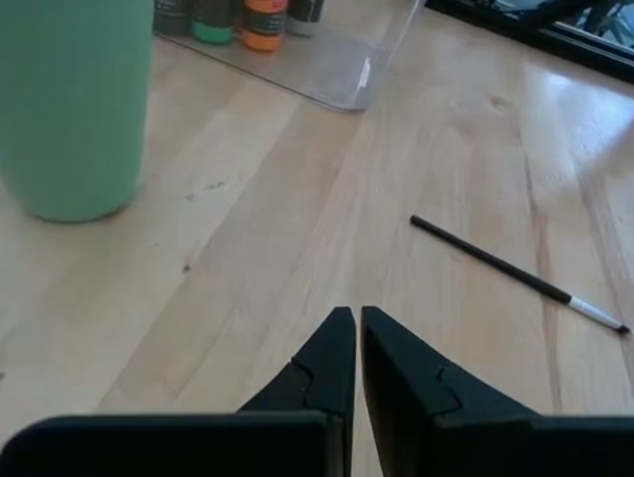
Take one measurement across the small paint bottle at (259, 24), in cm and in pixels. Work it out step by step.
Physical size: about 3.4 cm
Opposite edges: (243, 23), (284, 26)
Apparent size = sqrt((284 - 243)^2 + (26 - 23)^2) = 41 px
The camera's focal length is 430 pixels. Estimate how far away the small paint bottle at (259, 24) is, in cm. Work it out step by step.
Distance = focal length * physical size / apparent size = 430 * 3.4 / 41 = 35.7 cm
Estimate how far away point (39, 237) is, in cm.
20.1
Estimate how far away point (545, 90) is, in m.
0.478
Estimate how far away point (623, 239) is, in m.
0.318
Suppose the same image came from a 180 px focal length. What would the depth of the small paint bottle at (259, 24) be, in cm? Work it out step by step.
Distance = focal length * physical size / apparent size = 180 * 3.4 / 41 = 14.9 cm
